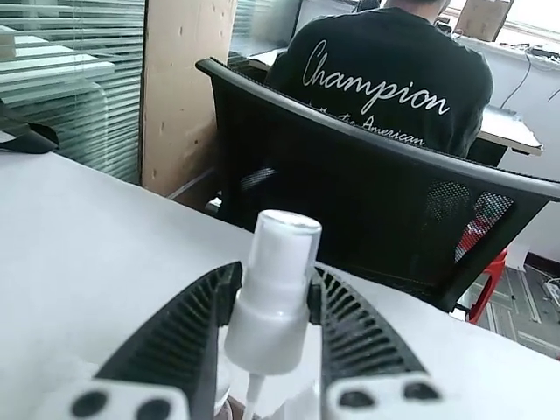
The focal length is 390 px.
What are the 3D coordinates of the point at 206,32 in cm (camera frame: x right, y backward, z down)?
(-23.8, -116.0, -52.0)

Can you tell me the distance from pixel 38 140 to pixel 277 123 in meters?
0.358

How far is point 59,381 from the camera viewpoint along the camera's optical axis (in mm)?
312

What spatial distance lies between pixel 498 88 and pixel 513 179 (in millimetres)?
1621

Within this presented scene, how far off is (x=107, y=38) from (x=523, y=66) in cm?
166.7

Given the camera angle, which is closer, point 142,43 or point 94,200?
point 94,200

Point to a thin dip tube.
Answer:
(254, 394)

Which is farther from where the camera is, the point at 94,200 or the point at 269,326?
the point at 94,200

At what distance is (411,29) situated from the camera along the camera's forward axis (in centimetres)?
72.6

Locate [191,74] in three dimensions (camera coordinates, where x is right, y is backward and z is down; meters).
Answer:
(-0.286, -1.167, -0.400)

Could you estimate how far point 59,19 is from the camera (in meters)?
0.766

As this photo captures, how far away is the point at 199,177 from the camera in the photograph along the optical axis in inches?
56.85

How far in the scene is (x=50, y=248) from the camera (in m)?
0.428

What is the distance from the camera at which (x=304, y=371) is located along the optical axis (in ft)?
1.208

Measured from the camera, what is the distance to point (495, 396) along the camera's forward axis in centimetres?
39.7

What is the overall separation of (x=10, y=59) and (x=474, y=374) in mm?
879

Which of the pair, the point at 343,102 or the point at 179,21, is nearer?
the point at 343,102

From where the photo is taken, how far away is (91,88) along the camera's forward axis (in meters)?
0.890
